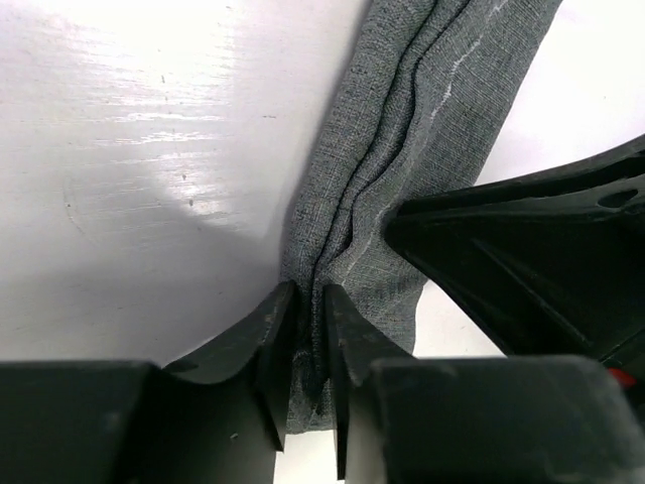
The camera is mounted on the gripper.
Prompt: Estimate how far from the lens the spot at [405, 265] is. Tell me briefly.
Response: I'd say 0.177 metres.

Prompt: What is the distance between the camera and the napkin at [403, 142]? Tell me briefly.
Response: 0.151 metres from the camera.

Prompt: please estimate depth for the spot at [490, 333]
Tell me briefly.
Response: I'd say 0.138 metres.

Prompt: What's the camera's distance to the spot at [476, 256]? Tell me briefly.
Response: It's 0.136 metres away.

